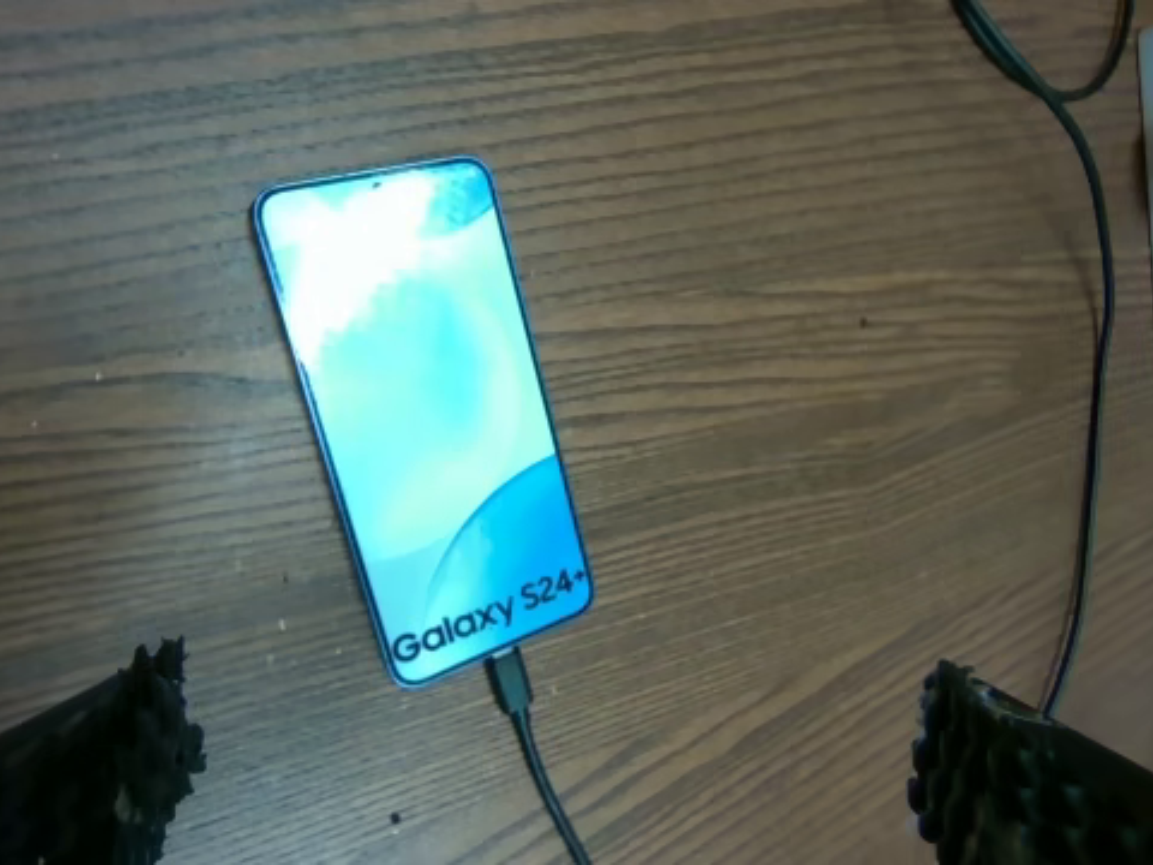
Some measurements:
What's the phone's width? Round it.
approximately 0.07 meters
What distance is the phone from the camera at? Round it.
approximately 0.24 meters
